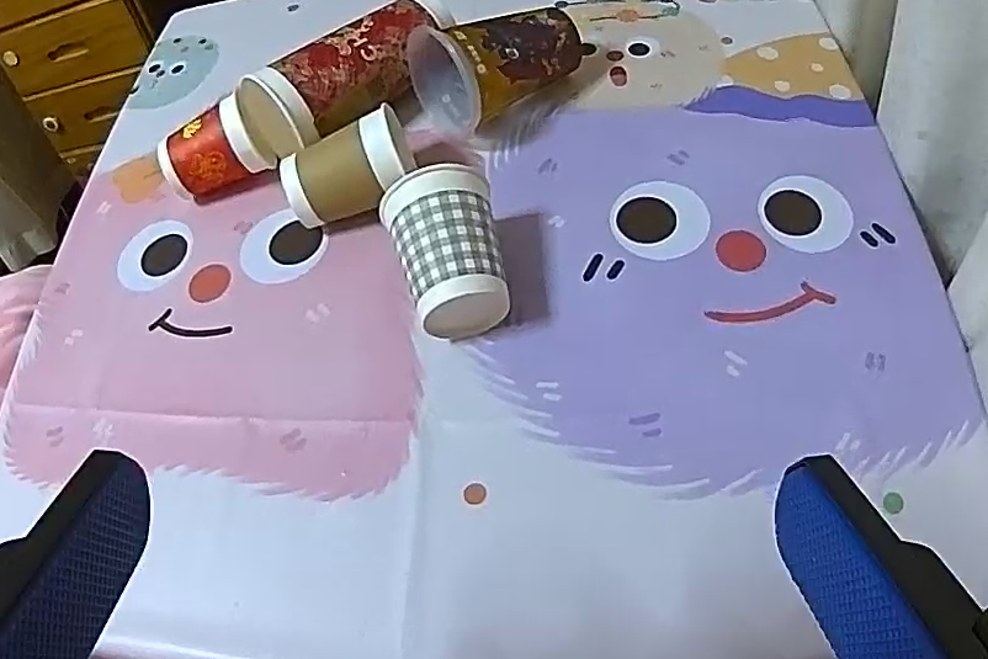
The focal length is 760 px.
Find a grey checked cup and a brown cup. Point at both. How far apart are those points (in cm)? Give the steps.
Grey checked cup: at (450, 253), depth ≈ 49.3 cm
Brown cup: at (345, 179), depth ≈ 56.9 cm
Gap in the image plane ≈ 9.8 cm
Depth gap = 56.9 - 49.3 = 7.6 cm
Total distance = √(gap in the image plane² + depth gap²) = √(9.8² + 7.6²) = 12.4 cm
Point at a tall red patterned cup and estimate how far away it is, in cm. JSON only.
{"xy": [351, 68], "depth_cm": 62.7}
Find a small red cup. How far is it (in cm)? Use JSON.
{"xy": [210, 160], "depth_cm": 62.3}
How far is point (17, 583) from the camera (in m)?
0.076
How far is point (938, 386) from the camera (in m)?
0.434
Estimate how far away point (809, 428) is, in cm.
43.9
